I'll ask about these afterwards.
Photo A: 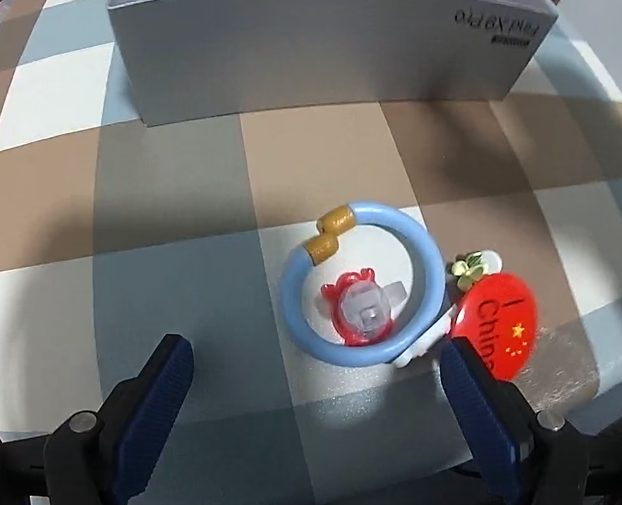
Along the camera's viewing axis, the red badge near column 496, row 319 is 119mm out.
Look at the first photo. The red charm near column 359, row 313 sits 117mm from the camera.
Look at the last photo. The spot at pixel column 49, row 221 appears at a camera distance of 128mm.
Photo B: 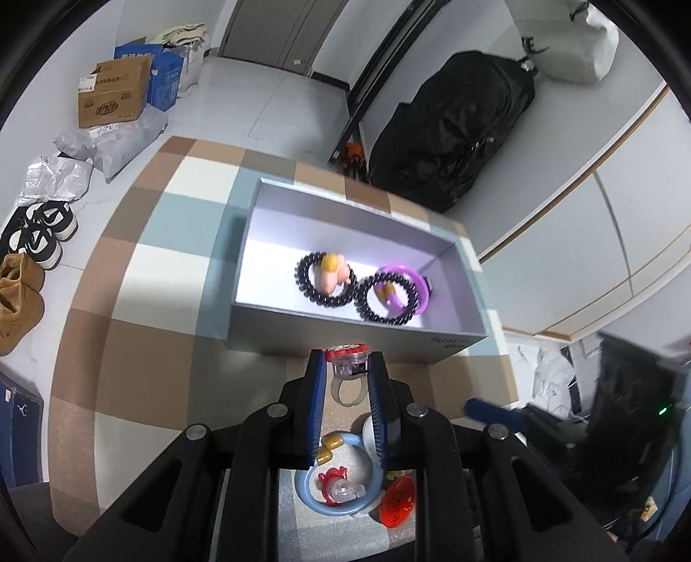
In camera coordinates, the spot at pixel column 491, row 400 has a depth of 236mm.
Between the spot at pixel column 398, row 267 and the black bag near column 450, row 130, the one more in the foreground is the spot at pixel column 398, row 267.
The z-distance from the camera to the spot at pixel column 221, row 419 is 132mm.
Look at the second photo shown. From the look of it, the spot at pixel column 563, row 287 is 613mm from the camera.
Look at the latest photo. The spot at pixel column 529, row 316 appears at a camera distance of 788mm.
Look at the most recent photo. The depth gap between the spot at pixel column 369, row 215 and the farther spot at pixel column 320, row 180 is 94mm.
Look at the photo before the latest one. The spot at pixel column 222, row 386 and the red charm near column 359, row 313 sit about 49mm from each other.
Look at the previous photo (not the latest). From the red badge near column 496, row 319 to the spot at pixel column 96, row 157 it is 165mm.
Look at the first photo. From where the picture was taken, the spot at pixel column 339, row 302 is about 125mm away.
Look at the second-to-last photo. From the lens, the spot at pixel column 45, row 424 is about 102mm away.
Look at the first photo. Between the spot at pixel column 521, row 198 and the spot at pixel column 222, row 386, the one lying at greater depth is the spot at pixel column 521, row 198.
